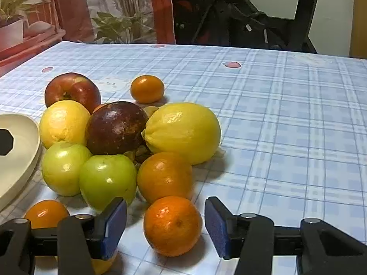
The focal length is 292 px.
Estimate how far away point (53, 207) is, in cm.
19.0
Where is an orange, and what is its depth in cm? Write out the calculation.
Position in the image: (173, 225)
Edge pixels: (149, 243), (195, 207)
Apparent size = √((195 - 149)² + (243 - 207)²) = 58 px
True size ≈ 3.9 cm
Depth = focal length × true size / apparent size = 292 × 3.9 / 58 = 19.6 cm
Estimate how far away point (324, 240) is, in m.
0.078
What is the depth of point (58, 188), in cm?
23.4
